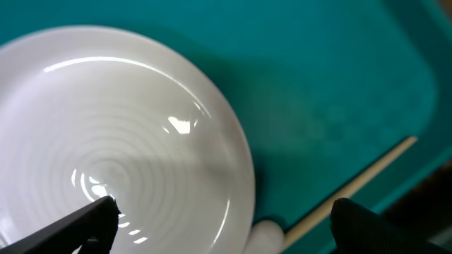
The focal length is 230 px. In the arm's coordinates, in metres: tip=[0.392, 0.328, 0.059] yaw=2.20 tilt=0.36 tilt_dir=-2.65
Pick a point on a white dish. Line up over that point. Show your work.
White dish: pixel (121, 130)
Spot straight below the gripper: (220, 174)
Offset right in the image ~ -0.064 m
Offset up in the image ~ 0.028 m
Image right, in the arm's axes = (cos(yaw), sin(yaw)) = (cos(2.20), sin(2.20)) = (-0.589, 0.808)
Image up, in the arm's axes = (-sin(yaw), cos(yaw)) = (-0.808, -0.589)
Move = offset right * image right + offset up * image up = -0.064 * (-0.589, 0.808) + 0.028 * (-0.808, -0.589) = (0.015, -0.068) m
New position = tip + move = (0.392, 0.328) + (0.015, -0.068) = (0.407, 0.260) m
Length of the move = sqrt(0.015**2 + (-0.068)**2) = 0.070 m
Lined up before the move (within 0.02 m)? 0.070 >= 0.02, so no
